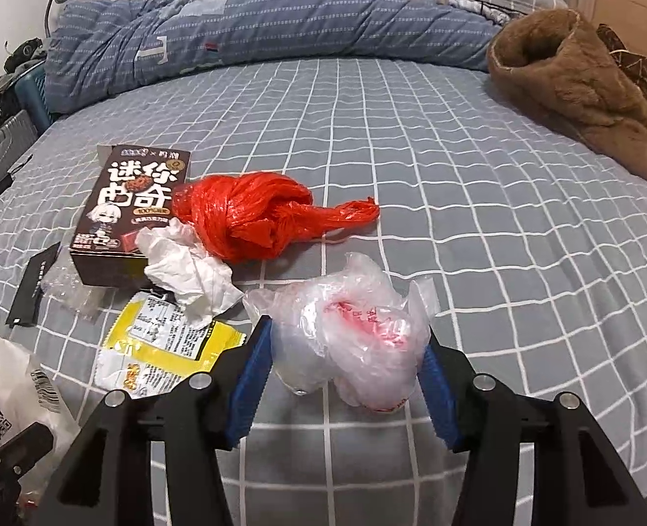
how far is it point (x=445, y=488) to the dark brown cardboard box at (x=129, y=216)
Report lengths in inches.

roughly 11.4 in

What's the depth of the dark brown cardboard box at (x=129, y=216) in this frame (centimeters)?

Depth: 20.7 cm.

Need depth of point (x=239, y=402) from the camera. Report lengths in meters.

It's 0.075 m away.

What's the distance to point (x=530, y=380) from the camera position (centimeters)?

16.3 cm or so.

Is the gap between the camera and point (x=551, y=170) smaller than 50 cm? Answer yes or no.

Yes.

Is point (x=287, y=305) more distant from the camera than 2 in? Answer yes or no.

Yes.

